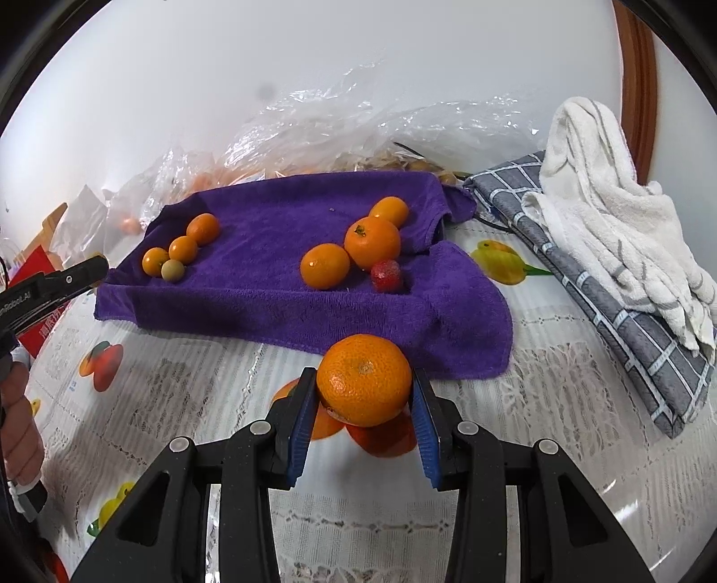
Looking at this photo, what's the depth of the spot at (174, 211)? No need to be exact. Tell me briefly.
Roughly 28 centimetres.
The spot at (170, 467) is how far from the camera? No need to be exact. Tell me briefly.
Roughly 5 centimetres.
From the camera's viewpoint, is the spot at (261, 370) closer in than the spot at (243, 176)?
yes
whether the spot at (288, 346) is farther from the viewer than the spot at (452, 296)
yes
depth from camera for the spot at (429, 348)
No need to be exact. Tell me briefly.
14 centimetres, roughly.
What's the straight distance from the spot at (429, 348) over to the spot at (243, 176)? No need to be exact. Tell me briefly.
Straight line: 35 centimetres.
